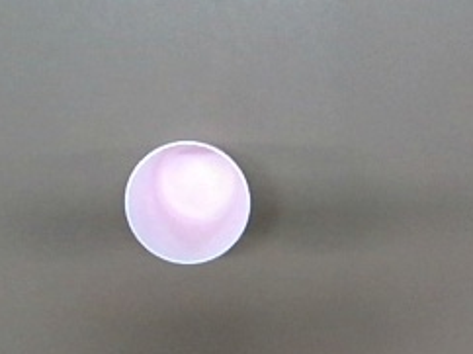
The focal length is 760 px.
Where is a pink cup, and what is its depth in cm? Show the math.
Position in the image: (186, 196)
Edges: (126, 202), (249, 202)
Size in the image = 249 − 126 = 123 px
True size ≈ 8.0 cm
Distance = focal length × true size ÷ size in the image = 760 × 8.0 ÷ 123 = 49.4 cm
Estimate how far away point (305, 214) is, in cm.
55.3
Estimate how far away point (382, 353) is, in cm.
58.1
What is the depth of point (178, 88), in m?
0.527
